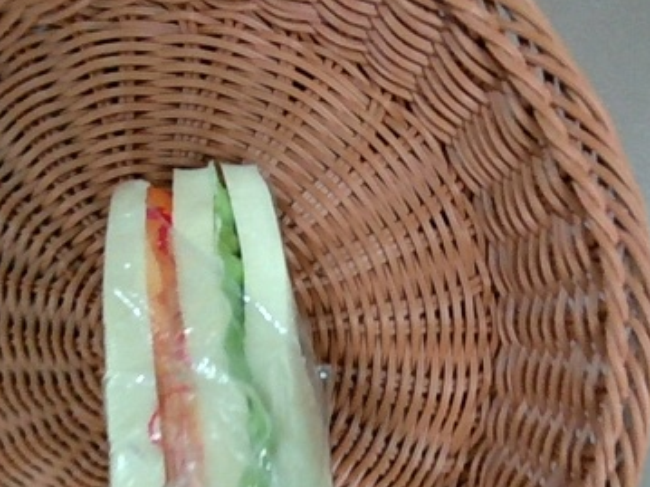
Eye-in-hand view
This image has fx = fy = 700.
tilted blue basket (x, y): Can't see any tilted blue basket
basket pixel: (497,209)
